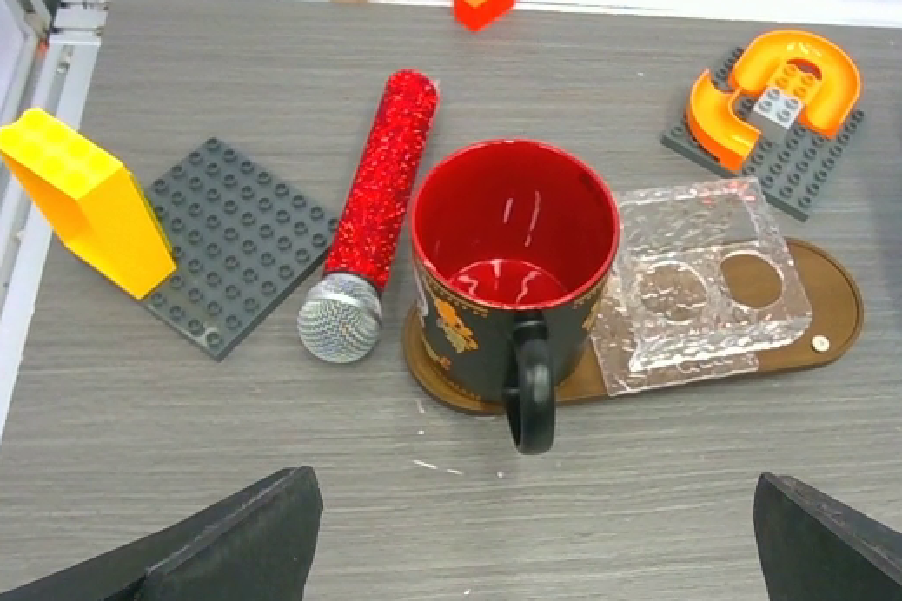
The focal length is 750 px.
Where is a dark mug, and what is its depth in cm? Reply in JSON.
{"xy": [513, 223], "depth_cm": 43.9}
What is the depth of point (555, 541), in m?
0.445
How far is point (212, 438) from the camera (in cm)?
44.9
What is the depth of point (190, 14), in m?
0.592
